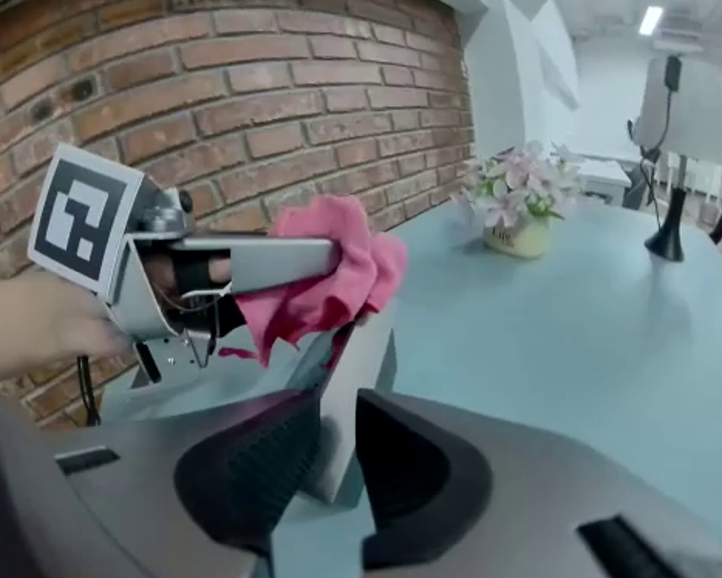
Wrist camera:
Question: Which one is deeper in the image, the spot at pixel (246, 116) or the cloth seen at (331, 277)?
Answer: spot at pixel (246, 116)

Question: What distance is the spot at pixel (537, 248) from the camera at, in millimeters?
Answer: 352

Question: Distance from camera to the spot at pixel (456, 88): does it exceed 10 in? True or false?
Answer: true

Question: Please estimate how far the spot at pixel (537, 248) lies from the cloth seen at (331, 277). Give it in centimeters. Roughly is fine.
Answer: 39

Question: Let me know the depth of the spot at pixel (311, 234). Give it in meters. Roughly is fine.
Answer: 0.15

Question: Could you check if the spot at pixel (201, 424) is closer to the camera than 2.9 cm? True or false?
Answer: false

